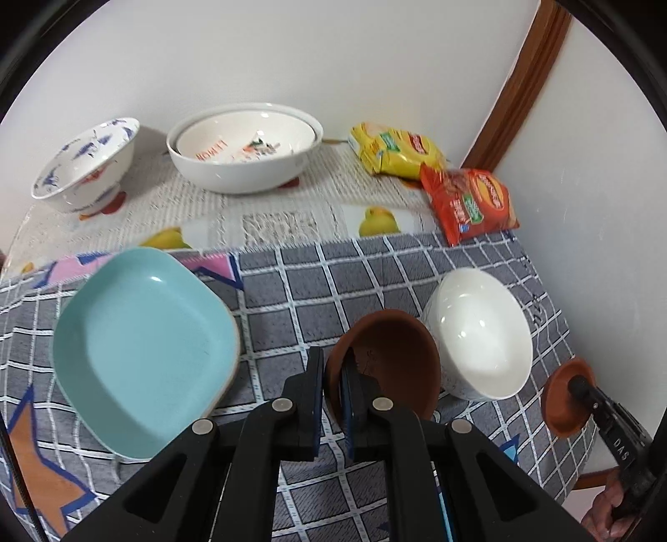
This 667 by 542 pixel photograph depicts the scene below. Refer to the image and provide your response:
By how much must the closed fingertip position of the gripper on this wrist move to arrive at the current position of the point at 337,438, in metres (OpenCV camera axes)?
(0.006, 0.072, 0.034)

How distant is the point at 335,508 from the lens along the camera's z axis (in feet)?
0.46

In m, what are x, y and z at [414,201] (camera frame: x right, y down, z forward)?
(0.126, -0.133, 0.352)

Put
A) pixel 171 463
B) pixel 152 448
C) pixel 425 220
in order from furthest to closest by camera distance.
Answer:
1. pixel 425 220
2. pixel 152 448
3. pixel 171 463

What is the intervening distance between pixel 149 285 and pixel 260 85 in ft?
1.09

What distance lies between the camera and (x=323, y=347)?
8.16 inches

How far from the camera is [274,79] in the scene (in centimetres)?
28.7

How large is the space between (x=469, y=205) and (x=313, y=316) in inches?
10.06

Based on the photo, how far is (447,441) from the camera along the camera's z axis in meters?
0.06

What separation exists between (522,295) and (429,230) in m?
0.17

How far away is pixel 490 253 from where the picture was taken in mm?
331

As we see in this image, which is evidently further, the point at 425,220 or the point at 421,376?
the point at 425,220

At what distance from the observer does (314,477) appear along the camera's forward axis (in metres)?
0.15

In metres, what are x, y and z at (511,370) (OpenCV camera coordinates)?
(0.169, 0.075, 0.187)

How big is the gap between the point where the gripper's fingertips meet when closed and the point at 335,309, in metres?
0.10

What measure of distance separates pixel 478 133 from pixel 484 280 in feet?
1.60

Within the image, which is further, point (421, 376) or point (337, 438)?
point (337, 438)

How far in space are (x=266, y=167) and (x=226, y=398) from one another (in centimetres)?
21.1

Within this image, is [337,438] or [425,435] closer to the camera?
[425,435]

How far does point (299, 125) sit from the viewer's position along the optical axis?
306mm

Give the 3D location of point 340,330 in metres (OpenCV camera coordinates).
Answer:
(0.009, 0.035, 0.218)

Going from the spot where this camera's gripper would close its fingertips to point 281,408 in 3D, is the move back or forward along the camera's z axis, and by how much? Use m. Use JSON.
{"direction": "back", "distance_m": 0.057}

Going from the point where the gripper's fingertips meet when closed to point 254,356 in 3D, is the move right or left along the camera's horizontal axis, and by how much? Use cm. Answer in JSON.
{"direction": "left", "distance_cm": 5.9}

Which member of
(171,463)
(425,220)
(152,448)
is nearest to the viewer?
(171,463)

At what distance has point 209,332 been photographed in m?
0.18

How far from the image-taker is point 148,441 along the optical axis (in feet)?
0.40

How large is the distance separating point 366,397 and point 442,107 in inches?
22.05
